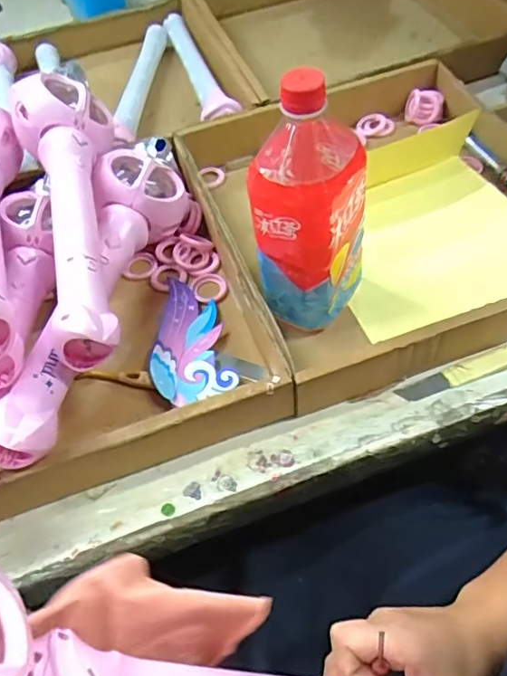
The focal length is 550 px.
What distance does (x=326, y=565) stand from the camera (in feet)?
1.68

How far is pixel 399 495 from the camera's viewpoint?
54.7 cm

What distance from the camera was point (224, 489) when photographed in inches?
17.34

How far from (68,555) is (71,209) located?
0.922ft

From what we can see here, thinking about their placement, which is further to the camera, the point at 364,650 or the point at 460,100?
the point at 460,100

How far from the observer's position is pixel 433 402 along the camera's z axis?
1.551 feet

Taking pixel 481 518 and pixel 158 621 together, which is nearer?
pixel 158 621

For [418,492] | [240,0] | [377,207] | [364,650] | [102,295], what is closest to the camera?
[364,650]

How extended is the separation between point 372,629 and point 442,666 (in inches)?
1.74

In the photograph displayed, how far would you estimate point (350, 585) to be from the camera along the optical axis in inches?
19.65

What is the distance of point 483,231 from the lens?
0.58 metres

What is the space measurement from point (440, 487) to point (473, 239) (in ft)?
0.85

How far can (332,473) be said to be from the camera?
1.467 ft

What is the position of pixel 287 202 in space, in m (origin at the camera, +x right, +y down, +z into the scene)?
(0.025, -0.099, 0.404)

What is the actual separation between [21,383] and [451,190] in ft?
1.68

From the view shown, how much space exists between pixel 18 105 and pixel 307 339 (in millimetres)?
357

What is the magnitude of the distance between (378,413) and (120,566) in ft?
0.86

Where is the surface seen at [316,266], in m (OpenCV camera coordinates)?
(0.051, -0.057, 0.444)

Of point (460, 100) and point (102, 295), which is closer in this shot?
point (102, 295)

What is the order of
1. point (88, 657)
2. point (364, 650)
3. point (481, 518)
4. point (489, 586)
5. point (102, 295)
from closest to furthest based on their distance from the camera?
point (88, 657) < point (364, 650) < point (489, 586) < point (102, 295) < point (481, 518)

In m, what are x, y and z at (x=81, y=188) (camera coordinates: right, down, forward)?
(-0.152, -0.132, 0.494)

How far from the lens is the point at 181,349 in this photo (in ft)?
1.67

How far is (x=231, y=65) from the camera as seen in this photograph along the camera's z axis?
2.340ft
